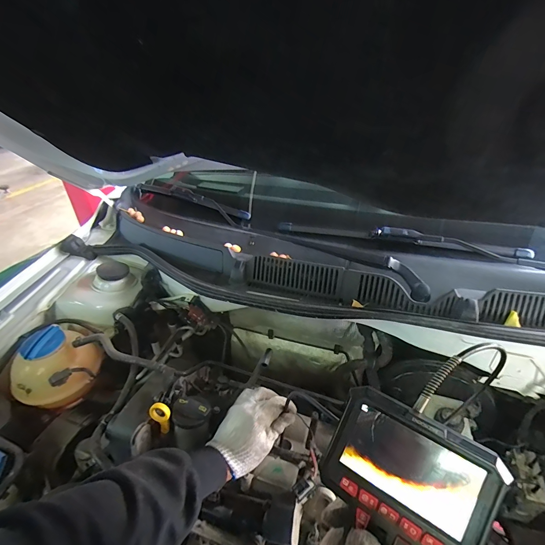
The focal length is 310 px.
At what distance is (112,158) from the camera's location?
1.05m

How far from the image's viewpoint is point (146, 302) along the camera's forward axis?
792mm

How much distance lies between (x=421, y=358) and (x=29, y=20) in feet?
3.01

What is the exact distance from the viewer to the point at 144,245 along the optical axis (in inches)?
33.44

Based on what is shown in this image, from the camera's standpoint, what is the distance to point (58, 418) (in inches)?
25.96

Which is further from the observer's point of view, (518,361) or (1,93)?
(518,361)

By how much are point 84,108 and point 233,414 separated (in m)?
0.77

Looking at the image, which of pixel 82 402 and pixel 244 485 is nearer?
pixel 244 485

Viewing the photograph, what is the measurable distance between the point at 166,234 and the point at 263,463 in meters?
0.62

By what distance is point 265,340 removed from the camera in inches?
38.87

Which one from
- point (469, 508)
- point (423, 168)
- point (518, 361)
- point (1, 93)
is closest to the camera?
point (469, 508)

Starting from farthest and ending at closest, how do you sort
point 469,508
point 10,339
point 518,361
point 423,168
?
point 10,339 > point 518,361 > point 423,168 > point 469,508

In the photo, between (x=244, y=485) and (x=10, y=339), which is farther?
(x=10, y=339)

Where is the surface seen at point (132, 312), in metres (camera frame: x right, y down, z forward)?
(-0.342, 0.099, 0.769)

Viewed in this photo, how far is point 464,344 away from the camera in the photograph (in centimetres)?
61.1

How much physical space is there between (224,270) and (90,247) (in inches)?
17.08

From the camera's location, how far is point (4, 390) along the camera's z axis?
646 millimetres

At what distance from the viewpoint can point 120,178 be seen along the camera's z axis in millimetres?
701

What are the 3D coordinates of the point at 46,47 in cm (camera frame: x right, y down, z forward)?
(-37.2, -37.0, 51.7)

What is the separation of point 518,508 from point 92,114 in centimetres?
126.2

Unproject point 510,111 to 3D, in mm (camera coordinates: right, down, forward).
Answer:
(226, -153, 298)

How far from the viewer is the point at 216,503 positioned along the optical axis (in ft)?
1.63

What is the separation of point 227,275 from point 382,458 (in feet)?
1.69
